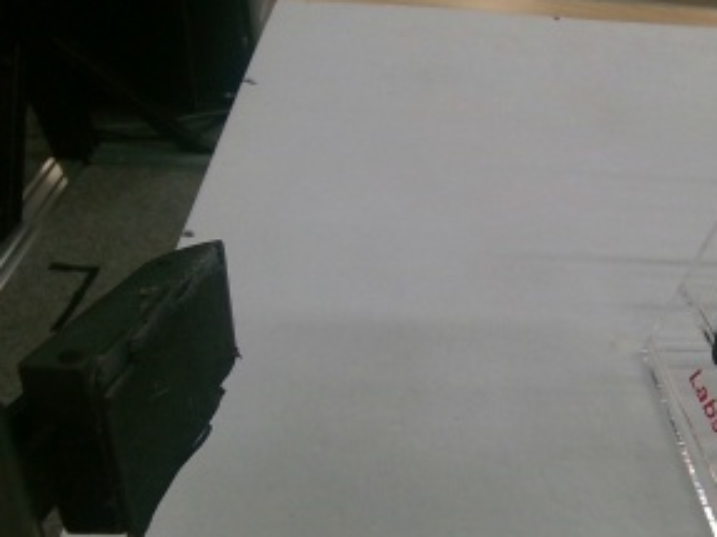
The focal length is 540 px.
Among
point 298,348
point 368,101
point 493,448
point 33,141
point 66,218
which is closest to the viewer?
point 493,448

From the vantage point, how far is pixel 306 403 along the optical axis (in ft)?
0.54

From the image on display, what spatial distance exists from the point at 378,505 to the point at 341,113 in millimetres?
197

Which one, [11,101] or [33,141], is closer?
[11,101]

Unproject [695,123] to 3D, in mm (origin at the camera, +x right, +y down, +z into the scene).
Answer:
(187, -80, 280)

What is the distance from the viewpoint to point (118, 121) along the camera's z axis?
54.70 inches

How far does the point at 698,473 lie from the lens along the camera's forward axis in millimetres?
144

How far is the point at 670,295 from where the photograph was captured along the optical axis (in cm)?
19.2

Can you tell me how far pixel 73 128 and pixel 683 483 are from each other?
1435 millimetres

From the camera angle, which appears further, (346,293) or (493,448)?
(346,293)

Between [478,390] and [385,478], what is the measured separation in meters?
0.04

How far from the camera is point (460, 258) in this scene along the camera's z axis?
206mm

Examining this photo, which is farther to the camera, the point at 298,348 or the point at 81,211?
the point at 81,211

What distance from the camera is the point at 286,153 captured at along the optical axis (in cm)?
25.3

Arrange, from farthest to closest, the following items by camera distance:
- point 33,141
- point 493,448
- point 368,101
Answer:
point 33,141
point 368,101
point 493,448

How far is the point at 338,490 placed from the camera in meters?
0.14

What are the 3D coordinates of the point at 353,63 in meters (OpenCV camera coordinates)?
(-0.002, -0.121, 0.320)

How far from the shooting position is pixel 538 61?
0.33 m

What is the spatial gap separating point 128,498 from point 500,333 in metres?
0.14

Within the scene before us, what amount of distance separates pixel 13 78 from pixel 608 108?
1178 millimetres

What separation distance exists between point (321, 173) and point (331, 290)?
7.0 centimetres

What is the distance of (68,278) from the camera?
1097 millimetres

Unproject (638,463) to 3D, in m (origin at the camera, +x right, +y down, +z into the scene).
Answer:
(0.080, 0.056, 0.148)
